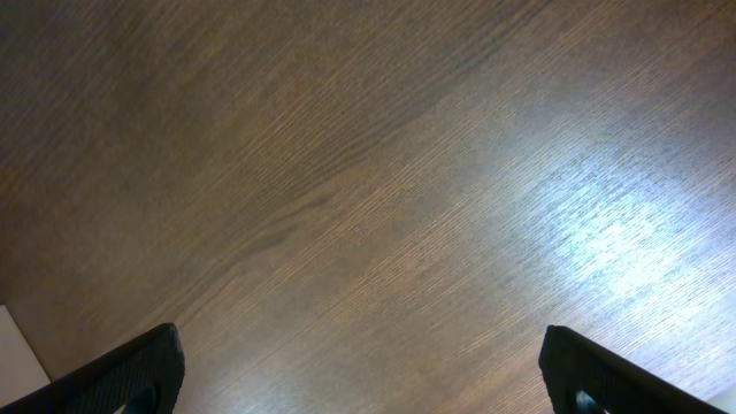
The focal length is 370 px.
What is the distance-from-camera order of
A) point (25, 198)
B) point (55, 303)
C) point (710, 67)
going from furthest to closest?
point (55, 303) > point (25, 198) > point (710, 67)

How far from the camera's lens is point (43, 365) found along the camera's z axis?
0.344 meters

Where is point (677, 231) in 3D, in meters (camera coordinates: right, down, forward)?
(0.253, 0.021, 0.298)

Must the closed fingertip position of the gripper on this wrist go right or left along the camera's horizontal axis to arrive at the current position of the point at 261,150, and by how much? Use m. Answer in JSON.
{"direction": "left", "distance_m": 0.079}

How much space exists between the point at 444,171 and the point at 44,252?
339 mm

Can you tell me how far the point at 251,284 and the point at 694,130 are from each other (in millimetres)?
367

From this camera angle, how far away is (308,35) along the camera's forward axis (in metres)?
0.262

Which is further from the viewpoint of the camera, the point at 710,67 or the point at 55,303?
the point at 55,303

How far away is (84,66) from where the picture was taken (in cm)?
27.0

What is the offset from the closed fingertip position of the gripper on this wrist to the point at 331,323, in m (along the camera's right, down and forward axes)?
(-0.029, 0.069, 0.232)

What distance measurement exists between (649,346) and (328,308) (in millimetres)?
287

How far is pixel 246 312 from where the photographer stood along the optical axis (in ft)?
1.067

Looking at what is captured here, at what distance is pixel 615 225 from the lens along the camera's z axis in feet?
0.978

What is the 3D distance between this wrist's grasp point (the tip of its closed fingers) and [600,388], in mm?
52

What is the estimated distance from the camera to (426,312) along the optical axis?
1.057ft

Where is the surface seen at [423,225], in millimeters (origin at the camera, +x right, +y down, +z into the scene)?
(47, 16, 300)

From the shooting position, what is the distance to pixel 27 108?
0.279 metres

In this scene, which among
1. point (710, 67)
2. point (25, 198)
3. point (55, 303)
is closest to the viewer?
point (710, 67)

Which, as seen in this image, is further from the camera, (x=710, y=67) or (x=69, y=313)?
(x=69, y=313)

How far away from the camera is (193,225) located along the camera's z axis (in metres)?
0.303

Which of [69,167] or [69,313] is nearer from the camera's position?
[69,167]

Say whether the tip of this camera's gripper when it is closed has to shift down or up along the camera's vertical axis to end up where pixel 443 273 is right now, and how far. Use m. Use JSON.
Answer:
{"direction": "down", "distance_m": 0.021}

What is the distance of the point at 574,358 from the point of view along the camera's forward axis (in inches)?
3.18

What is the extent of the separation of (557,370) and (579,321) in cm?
28.1

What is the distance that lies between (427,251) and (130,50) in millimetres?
269

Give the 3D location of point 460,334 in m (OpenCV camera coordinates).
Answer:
(0.084, 0.113, 0.328)

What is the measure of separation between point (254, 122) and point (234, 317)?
0.171m
